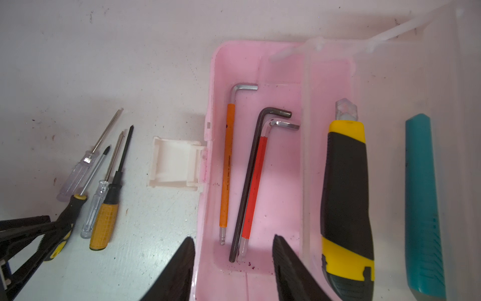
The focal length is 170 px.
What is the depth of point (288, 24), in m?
0.27
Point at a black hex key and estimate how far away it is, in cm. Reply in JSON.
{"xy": [247, 187], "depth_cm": 22.9}
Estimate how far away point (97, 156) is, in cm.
25.4
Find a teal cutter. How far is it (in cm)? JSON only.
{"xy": [423, 208], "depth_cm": 14.0}
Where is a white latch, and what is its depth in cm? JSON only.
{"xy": [175, 167], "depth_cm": 17.8}
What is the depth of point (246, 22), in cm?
27.3
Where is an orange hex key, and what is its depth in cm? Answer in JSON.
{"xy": [227, 167], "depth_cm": 23.1}
